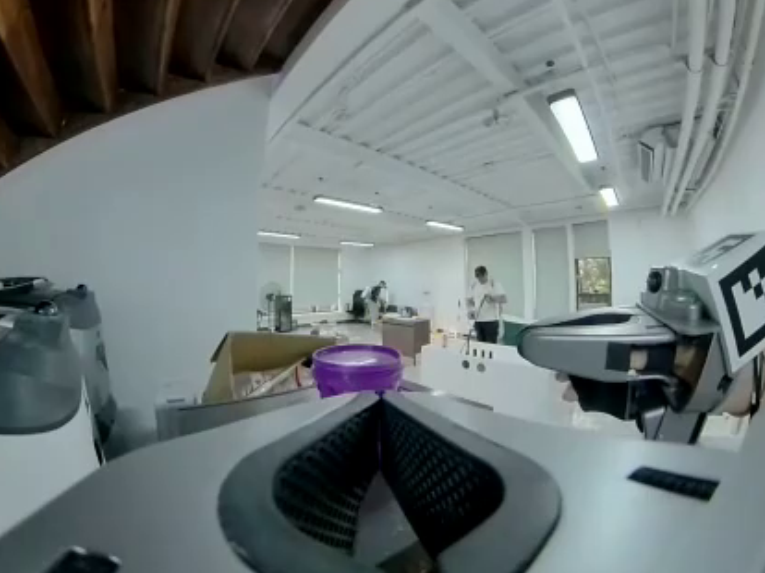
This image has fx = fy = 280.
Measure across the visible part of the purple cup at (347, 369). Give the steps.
Real size ≈ 15.6 cm
Edge pixels: (313, 371), (403, 368)
Apparent size = sqrt((403 - 313)^2 + (371 - 368)^2) = 90 px
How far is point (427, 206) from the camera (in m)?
4.907
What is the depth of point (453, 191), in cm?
411.4
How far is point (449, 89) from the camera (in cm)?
200.5
